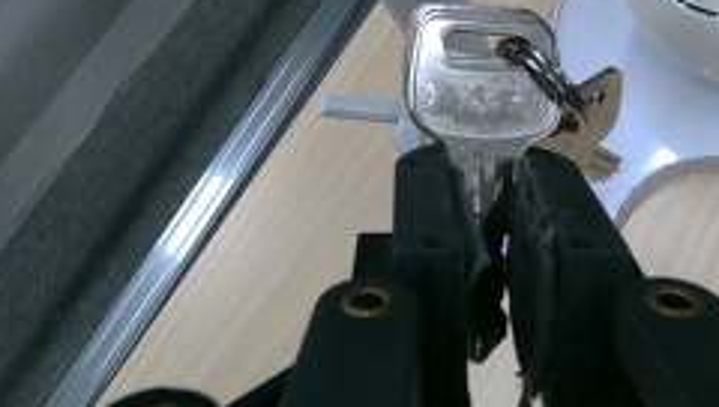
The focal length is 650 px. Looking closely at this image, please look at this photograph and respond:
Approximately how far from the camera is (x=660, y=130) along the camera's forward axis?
0.33m

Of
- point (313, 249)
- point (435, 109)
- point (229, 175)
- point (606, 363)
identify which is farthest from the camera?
point (229, 175)

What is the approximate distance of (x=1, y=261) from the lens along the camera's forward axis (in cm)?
161.4

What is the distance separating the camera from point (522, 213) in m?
0.09

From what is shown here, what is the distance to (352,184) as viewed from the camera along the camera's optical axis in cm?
41.5

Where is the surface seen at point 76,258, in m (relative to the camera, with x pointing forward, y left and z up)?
(1.526, 0.622, -0.119)

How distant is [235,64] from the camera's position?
1.58 m

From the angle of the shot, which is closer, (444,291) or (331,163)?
(444,291)

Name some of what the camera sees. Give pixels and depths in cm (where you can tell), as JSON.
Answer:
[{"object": "silver key", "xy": [474, 94], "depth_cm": 11.7}, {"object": "metal rail", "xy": [199, 228]}]

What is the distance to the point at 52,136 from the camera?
173.1cm

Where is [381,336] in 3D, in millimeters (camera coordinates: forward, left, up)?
(68, -2, -14)

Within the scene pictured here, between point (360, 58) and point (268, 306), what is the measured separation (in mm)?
179

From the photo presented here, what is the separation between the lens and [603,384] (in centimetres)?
7.8

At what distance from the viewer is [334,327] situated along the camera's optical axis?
0.07 metres

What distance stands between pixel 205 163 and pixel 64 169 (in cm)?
41.2

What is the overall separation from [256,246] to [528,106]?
328 mm

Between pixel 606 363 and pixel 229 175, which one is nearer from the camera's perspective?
pixel 606 363
